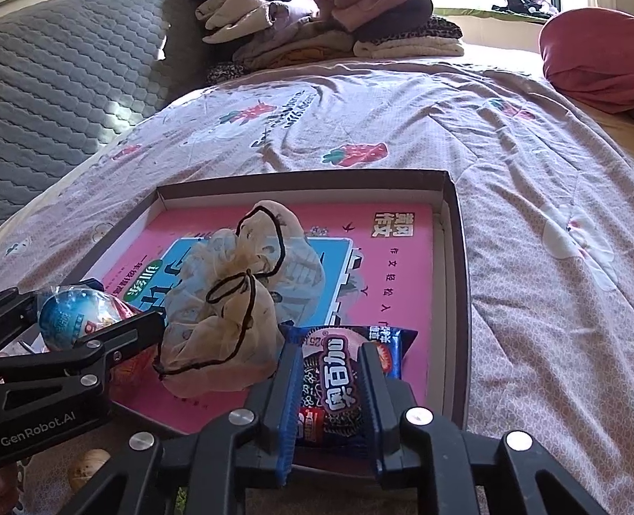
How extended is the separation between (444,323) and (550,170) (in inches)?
9.23

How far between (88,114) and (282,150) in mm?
758

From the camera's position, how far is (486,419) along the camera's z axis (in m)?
0.122

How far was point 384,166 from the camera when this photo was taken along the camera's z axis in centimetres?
33.4

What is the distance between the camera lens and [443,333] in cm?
16.3

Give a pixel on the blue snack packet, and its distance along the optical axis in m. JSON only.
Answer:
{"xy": [336, 377], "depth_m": 0.128}

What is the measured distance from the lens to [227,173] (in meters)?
0.387

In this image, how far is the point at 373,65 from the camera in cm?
69.0

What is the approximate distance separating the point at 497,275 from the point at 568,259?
56 millimetres

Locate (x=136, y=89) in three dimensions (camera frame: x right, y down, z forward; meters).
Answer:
(-0.607, -0.561, 0.879)

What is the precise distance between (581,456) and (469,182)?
248 millimetres

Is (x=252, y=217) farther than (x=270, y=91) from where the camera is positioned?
No

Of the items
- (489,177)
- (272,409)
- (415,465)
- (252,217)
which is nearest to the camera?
(415,465)

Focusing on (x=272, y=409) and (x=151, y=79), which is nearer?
(x=272, y=409)

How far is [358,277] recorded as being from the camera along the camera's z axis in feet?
0.687

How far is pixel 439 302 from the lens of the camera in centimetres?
17.9

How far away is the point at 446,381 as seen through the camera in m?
0.142

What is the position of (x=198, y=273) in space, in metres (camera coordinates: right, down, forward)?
(-0.068, 0.009, 0.180)
